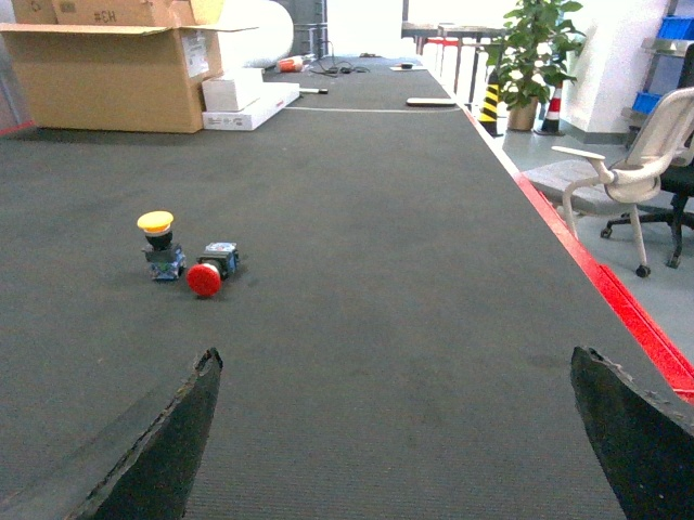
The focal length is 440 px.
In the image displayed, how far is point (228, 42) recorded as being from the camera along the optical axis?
1.32m

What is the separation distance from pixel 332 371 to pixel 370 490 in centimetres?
11.9

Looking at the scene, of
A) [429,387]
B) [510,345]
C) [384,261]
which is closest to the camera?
[429,387]

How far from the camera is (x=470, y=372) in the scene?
1.326 feet

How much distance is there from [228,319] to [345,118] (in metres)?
1.01

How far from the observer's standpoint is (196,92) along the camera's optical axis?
1.13 m

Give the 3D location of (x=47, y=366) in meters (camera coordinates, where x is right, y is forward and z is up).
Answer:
(-0.285, 0.404, -0.092)

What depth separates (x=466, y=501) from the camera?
0.985ft

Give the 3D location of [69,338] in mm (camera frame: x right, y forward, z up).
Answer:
(-286, 438, -71)

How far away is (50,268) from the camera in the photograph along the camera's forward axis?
55.8 centimetres

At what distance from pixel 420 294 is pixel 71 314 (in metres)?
0.39

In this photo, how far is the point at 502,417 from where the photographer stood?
359mm

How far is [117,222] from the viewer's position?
68.4 cm

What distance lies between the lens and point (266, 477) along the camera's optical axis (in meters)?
0.31

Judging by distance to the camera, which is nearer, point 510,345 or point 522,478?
point 522,478

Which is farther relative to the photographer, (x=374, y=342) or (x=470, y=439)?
(x=374, y=342)

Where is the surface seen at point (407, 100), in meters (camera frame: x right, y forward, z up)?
(0.185, 1.524, 0.590)

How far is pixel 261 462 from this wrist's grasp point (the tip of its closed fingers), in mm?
265

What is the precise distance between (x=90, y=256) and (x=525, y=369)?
0.56m

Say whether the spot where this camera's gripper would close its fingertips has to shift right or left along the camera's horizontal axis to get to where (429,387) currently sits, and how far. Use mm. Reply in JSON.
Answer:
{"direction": "right", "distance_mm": 58}

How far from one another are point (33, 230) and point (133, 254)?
0.20 m

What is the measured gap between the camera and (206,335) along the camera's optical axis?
0.44 meters

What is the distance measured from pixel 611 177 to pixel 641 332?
1344 millimetres

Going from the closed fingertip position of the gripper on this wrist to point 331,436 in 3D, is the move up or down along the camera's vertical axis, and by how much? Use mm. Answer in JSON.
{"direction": "down", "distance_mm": 109}

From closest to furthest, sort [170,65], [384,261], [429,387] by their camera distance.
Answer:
1. [429,387]
2. [384,261]
3. [170,65]

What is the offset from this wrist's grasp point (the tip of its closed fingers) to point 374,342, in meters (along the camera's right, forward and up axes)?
(0.011, 0.337, -0.052)
